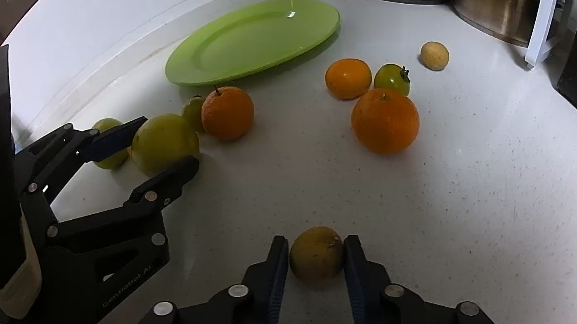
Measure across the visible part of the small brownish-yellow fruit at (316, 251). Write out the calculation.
Actual size: about 2.7 cm
Edges: (316, 226), (316, 285)
Size in the image = 285 - 226 = 59 px
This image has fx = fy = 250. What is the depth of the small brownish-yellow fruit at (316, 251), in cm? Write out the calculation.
Depth = focal length * actual size / size in the image = 250 * 2.7 / 59 = 11.4 cm
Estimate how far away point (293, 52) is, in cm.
21.6
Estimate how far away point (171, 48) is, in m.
0.348
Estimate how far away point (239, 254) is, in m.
0.136
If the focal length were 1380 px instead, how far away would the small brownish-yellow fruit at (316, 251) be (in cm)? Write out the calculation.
Depth = focal length * actual size / size in the image = 1380 * 2.7 / 59 = 63.2 cm
